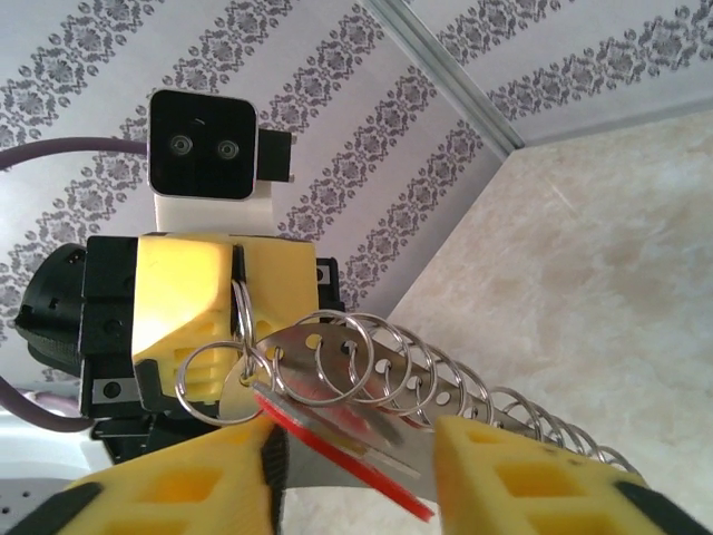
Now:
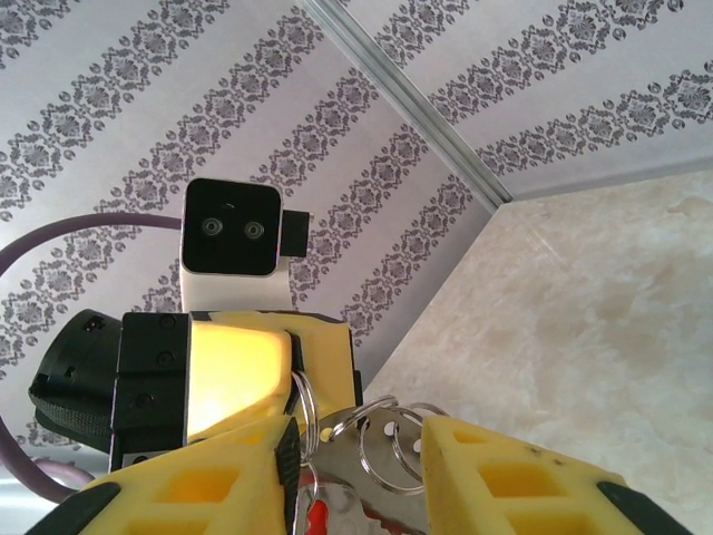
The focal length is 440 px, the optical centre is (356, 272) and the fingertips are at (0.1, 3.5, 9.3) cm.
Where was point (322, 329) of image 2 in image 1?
[276, 247]
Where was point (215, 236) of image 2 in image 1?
[185, 156]
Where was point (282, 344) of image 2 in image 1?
[222, 255]
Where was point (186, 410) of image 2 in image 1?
[132, 331]
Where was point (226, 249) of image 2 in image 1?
[198, 170]
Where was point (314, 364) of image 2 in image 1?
[258, 276]
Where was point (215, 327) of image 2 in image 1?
[159, 242]
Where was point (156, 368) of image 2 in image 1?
[124, 294]
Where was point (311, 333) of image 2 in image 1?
[258, 245]
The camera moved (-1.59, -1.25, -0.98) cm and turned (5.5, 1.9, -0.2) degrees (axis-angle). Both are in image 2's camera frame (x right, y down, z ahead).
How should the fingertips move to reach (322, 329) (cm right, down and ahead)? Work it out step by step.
In image 1: (276, 247)
Lens distortion: small
Corrected for the turn = (276, 247) rotated by (-5.5, -1.9, 0.2) degrees = (261, 289)
Disparity in x = 261 - 322 = -61 px
Pixels from centre = 261 - 356 = -95 px
Depth = (focal length × move right - pixels from centre × move ahead) / disparity = (440 × (-1.59) - (-95) × (-0.98)) / (-61) = (-699.6 - 93.1) / (-61) = -792.7 / (-61) = 13.0 cm
Right of the camera = (x - centre x) × depth / focal length = (322 - 356) × 13.0 / 440 = -1.0 cm
Down from the camera = (y - centre y) × depth / focal length = (329 - 272) × 13.0 / 440 = 1.7 cm
Offset = (right, down, depth) - fingertips = (-1.0, 1.7, 13.0) - (0.1, 3.5, 9.3) = (-1.1, -1.8, 3.7) cm
Between the fingers? no
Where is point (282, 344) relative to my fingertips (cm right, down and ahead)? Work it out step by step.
In image 1: (222, 255)
Lens distortion: small
Corrected for the turn = (222, 255) rotated by (-5.5, -1.9, 0.2) degrees = (206, 297)
Disparity in x = 206 - 282 = -76 px
Pixels from centre = 206 - 356 = -150 px
Depth = (focal length × move right - pixels from centre × move ahead) / disparity = (440 × (-1.59) - (-150) × (-0.98)) / (-76) = (-699.6 - 147) / (-76) = -846.6 / (-76) = 11.1 cm
Right of the camera = (x - centre x) × depth / focal length = (282 - 356) × 11.1 / 440 = -1.9 cm
Down from the camera = (y - centre y) × depth / focal length = (344 - 272) × 11.1 / 440 = 1.8 cm
Offset = (right, down, depth) - fingertips = (-1.9, 1.8, 11.1) - (0.1, 3.5, 9.3) = (-2.0, -1.7, 1.8) cm
Between the fingers? no
